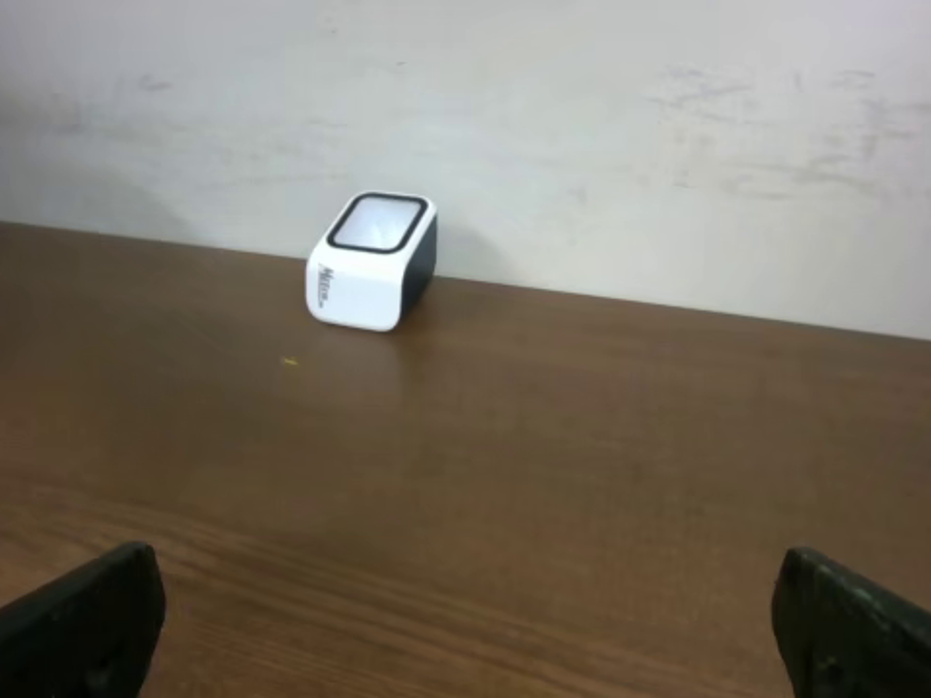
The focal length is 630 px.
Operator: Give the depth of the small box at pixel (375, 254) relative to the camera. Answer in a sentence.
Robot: From the lens, the small box at pixel (375, 254) is about 535mm away.
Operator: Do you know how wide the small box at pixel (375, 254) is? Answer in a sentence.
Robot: The breadth of the small box at pixel (375, 254) is about 114mm.
